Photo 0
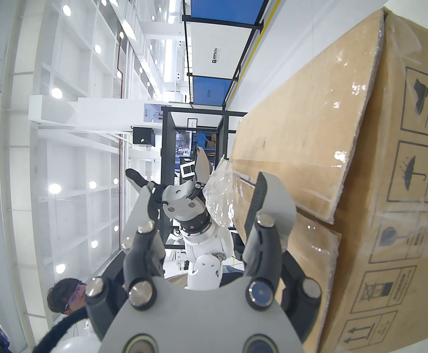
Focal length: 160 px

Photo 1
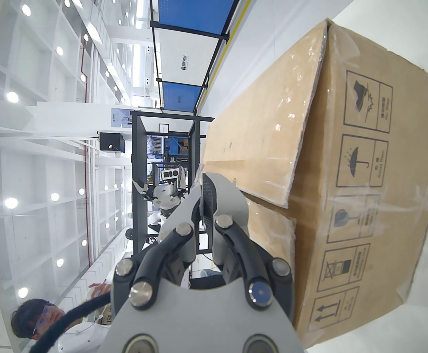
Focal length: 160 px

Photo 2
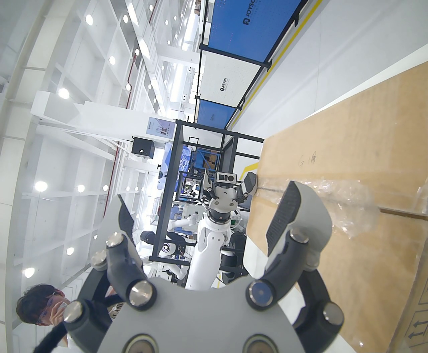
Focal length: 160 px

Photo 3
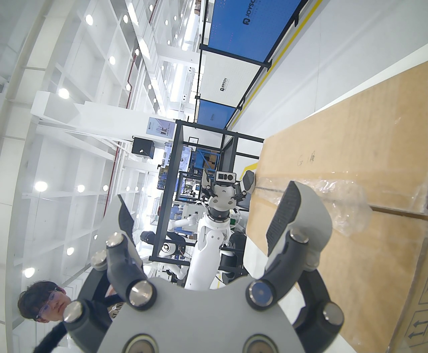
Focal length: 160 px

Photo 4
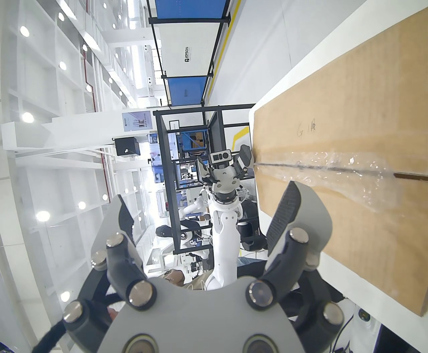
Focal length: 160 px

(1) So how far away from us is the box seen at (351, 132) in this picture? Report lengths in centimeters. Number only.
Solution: 16
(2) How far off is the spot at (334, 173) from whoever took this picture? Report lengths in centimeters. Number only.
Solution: 19
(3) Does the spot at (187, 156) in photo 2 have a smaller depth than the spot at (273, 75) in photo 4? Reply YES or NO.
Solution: NO
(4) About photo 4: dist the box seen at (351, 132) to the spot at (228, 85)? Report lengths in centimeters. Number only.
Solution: 293
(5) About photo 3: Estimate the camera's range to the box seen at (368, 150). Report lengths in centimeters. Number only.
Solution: 14
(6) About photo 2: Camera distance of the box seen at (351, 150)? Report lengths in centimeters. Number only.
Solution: 16
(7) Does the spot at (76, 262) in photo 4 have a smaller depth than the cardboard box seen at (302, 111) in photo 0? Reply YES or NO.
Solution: NO
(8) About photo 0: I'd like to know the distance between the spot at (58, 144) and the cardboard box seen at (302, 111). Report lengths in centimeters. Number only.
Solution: 421
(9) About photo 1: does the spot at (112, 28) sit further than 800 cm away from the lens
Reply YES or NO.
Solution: NO
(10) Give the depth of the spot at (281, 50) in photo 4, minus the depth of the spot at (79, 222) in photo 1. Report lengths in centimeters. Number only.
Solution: -289
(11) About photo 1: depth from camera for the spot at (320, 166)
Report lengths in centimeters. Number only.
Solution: 10
